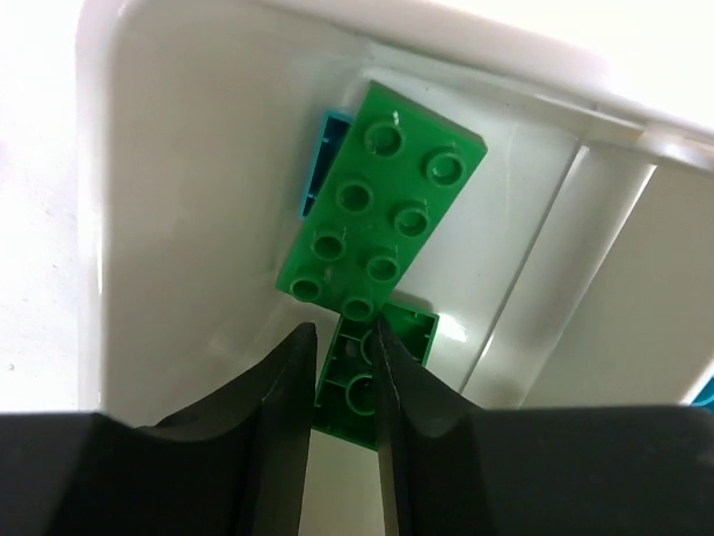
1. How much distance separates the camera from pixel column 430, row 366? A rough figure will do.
The depth is 17 centimetres.
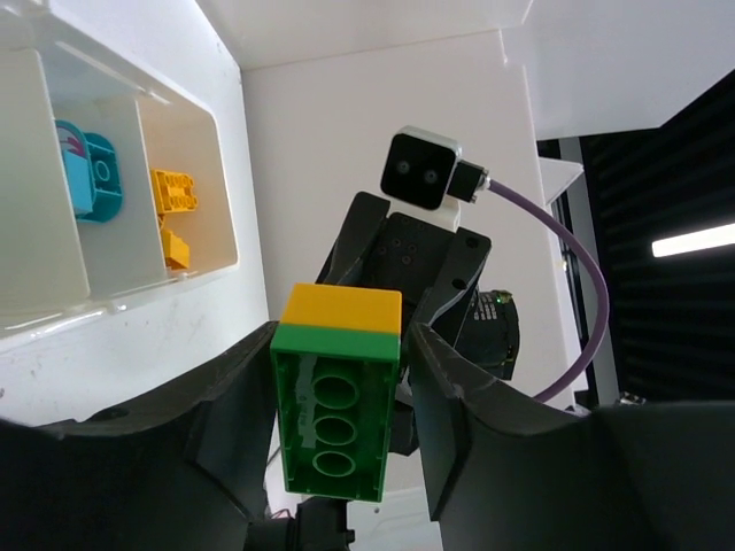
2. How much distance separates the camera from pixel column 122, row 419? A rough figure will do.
The depth is 7 centimetres.
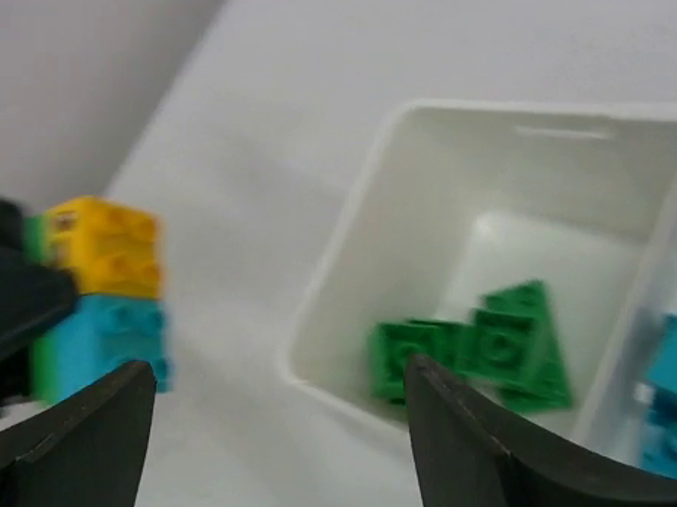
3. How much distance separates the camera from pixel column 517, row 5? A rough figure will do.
The depth is 39 centimetres.
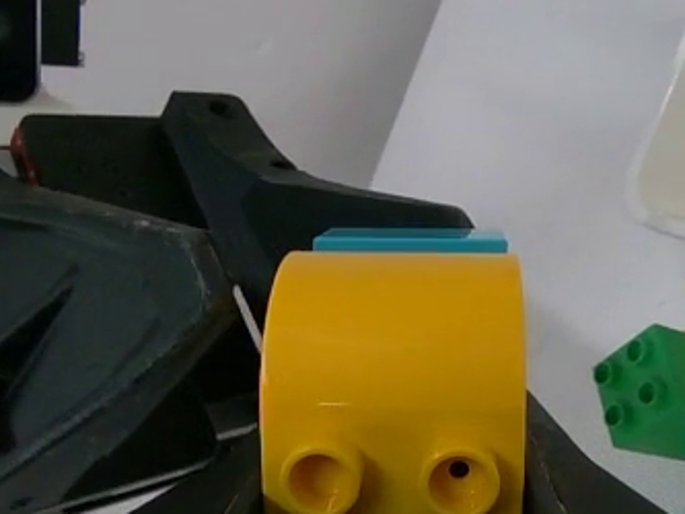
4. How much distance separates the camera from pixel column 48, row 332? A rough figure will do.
The depth is 15 centimetres.
